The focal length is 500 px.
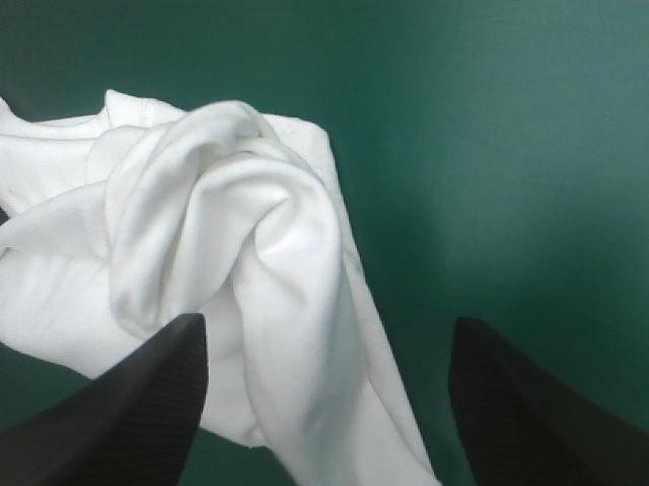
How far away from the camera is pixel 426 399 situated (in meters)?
0.174

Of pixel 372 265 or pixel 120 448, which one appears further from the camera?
pixel 372 265

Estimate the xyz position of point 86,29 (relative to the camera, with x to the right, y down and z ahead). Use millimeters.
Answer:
(-121, -97, 259)

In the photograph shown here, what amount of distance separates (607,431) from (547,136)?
0.352 ft

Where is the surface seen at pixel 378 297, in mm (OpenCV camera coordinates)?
(20, 29, 184)

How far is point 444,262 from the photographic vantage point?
0.566ft

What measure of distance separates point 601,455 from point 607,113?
0.117 metres

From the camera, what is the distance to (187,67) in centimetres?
22.8

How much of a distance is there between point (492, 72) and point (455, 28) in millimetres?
21

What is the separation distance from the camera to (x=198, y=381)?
0.114 m

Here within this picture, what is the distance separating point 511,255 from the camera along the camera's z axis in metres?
0.163

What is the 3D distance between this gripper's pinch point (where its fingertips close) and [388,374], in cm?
5.7

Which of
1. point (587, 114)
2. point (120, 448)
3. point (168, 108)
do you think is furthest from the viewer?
point (168, 108)

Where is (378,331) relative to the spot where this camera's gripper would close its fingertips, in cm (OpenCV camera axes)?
(1.8, 0.7, 5.1)

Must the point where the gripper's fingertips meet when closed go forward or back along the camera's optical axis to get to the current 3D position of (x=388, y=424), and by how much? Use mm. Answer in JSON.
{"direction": "forward", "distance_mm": 46}

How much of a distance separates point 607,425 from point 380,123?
13.0 centimetres

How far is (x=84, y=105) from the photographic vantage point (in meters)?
0.258

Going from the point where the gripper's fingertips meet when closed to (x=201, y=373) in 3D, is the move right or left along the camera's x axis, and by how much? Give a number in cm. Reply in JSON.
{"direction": "left", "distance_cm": 3.0}

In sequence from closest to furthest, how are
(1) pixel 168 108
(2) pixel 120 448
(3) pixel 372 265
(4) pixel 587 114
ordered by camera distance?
(2) pixel 120 448 < (4) pixel 587 114 < (3) pixel 372 265 < (1) pixel 168 108

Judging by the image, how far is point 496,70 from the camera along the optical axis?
16.8 centimetres

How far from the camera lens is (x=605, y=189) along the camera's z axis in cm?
15.2

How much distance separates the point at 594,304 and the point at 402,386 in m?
0.066

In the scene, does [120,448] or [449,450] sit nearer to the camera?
[120,448]

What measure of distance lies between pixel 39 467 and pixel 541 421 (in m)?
0.070

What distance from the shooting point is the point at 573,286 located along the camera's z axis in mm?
154

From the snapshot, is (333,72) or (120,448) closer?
(120,448)

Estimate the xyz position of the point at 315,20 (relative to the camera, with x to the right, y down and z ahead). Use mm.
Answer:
(-3, -79, 199)
